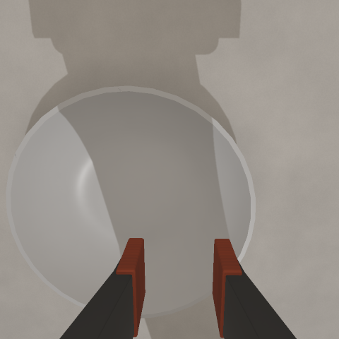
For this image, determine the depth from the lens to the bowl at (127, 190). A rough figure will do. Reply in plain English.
Relative to the camera, the bowl at (127, 190) sits at a depth of 0.20 m.
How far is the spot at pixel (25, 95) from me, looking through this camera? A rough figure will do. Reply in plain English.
The spot at pixel (25, 95) has a depth from the camera of 0.19 m.
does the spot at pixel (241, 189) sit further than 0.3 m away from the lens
no
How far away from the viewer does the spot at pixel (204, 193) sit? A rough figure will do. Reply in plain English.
Looking through the camera, the spot at pixel (204, 193) is about 0.20 m away.
